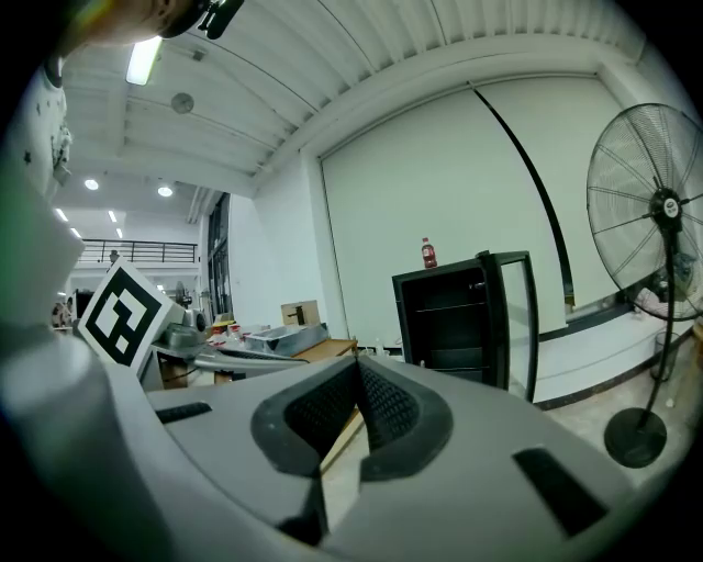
Q: Tell me which of the surface at [292, 233] and the surface at [258, 345] is more distant from the lens.
A: surface at [292, 233]
Q: Determine whether the surface at [231, 236] is positioned farther from the camera than the surface at [377, 302].
A: yep
Q: Say the depth of the surface at [234, 214]. Use m. No need to be exact. Number only.
A: 2.8
Q: Can you tell how far the surface at [455, 352] is from the camera? Use m. No need to be exact. Number only.
A: 0.8
